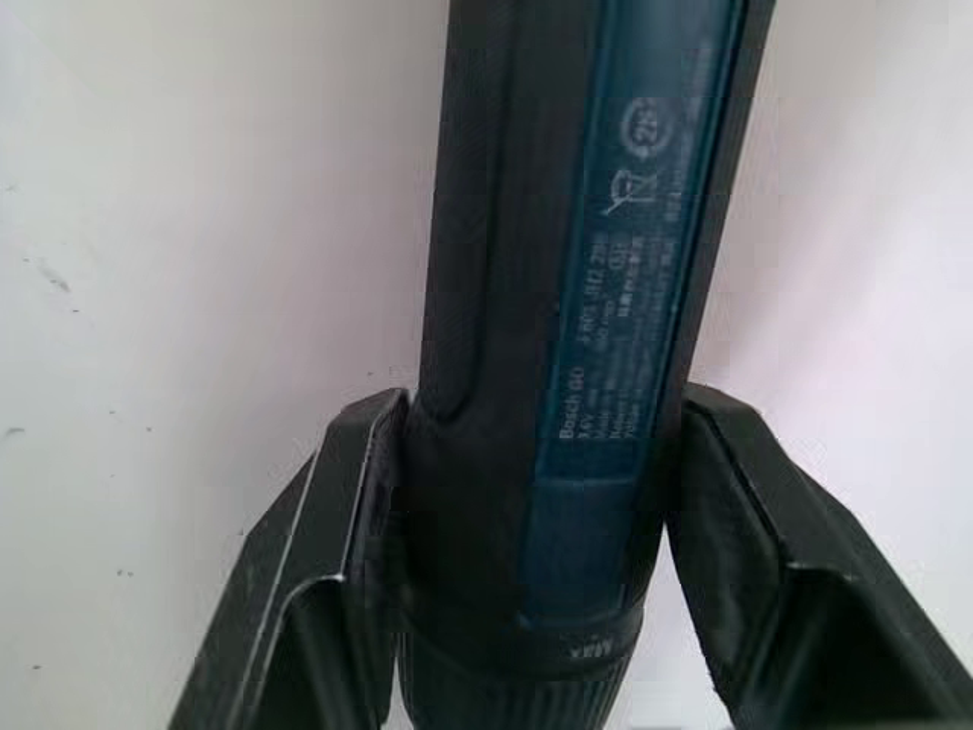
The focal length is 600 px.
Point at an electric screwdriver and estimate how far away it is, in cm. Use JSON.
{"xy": [593, 125], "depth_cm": 5.8}
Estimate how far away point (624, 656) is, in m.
0.083
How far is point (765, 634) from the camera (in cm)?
6.1
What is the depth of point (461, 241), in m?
0.068
